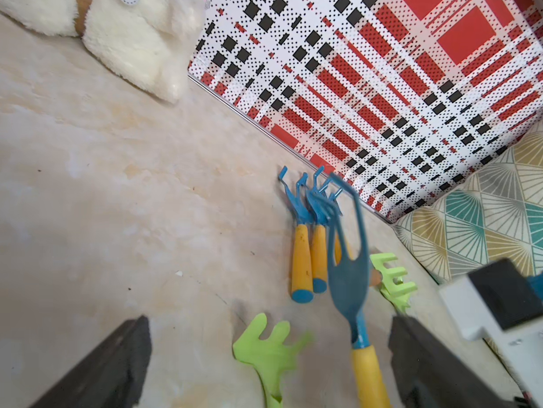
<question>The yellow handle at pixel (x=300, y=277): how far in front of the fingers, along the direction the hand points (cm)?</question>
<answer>Projected onto the approach axis, the distance from the fingertips to the yellow handle at pixel (x=300, y=277) comes to 19.1 cm.</answer>
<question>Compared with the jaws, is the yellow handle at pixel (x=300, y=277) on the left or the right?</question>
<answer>From the hand's current position, the yellow handle at pixel (x=300, y=277) is to the right.</answer>
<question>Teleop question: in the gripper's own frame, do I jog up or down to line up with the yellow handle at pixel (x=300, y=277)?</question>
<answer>To aim directly at the yellow handle at pixel (x=300, y=277), the end effector must shift, in its own frame, down.</answer>
